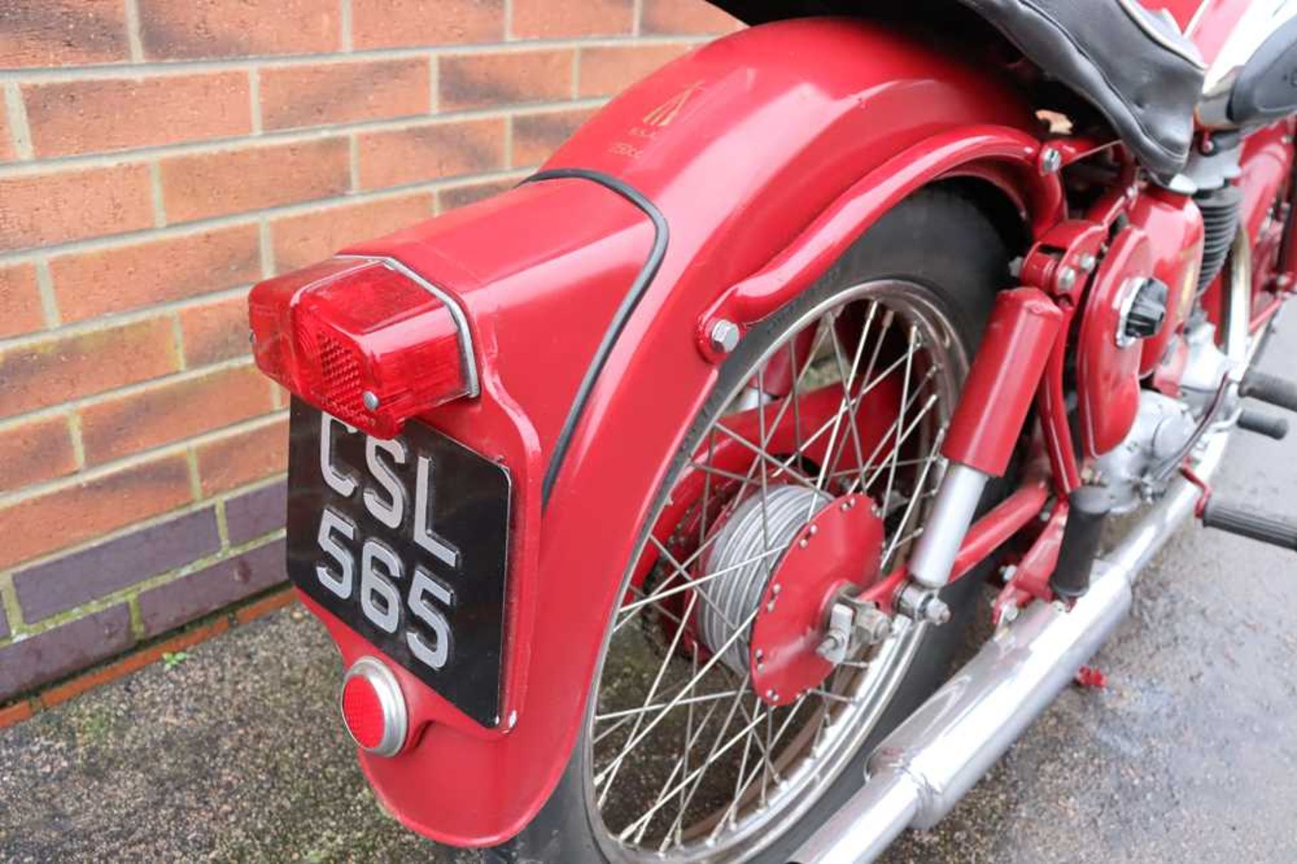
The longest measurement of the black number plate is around 9.4 inches.
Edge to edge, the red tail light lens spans 3.6 inches.
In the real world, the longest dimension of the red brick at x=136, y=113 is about 7.6 inches.
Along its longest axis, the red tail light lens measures 5.1 inches.
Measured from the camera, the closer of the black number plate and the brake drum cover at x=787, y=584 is the black number plate.
